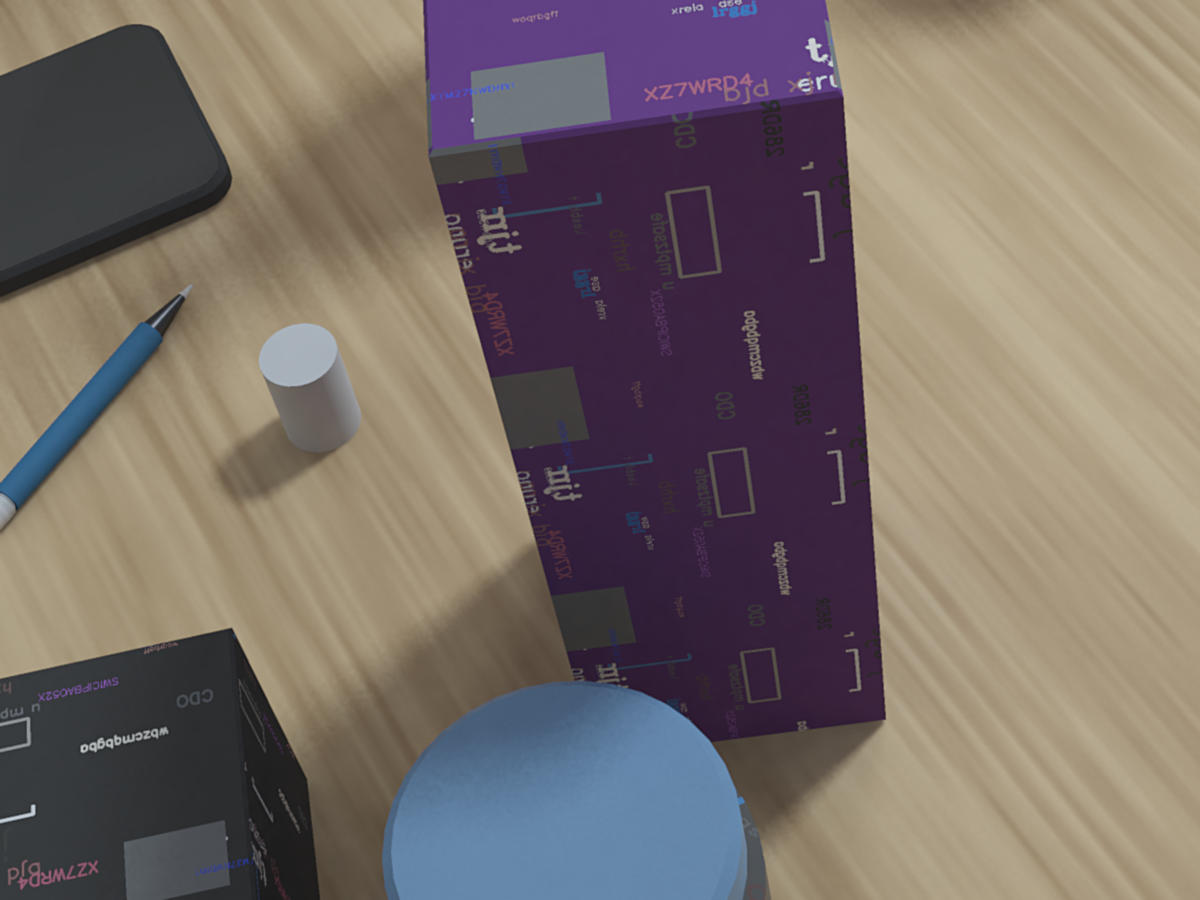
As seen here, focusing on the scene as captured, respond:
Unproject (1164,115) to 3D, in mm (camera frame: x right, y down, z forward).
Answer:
(147, -87, 604)

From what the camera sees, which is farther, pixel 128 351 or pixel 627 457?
pixel 128 351

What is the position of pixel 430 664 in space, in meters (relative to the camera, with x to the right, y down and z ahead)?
(-0.039, 0.049, 0.535)

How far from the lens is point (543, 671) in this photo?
1.738 feet

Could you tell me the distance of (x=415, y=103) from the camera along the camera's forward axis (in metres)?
0.64

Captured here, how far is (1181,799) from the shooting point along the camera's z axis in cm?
49.0

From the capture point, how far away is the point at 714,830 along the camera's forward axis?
0.40 meters

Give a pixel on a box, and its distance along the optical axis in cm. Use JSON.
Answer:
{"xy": [672, 338], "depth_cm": 39.9}

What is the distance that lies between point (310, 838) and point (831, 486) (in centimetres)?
14.9

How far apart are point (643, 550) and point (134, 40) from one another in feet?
0.94

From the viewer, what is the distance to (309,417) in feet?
1.85

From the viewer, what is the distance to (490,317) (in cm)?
39.1

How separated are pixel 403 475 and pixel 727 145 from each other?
0.22 m

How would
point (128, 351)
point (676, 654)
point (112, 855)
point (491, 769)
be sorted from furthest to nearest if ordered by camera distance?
point (128, 351) > point (676, 654) > point (112, 855) > point (491, 769)

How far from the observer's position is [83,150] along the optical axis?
2.092 feet

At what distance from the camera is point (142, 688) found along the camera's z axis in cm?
46.2

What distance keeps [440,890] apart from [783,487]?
3.96 inches

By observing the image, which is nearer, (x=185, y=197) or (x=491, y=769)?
(x=491, y=769)
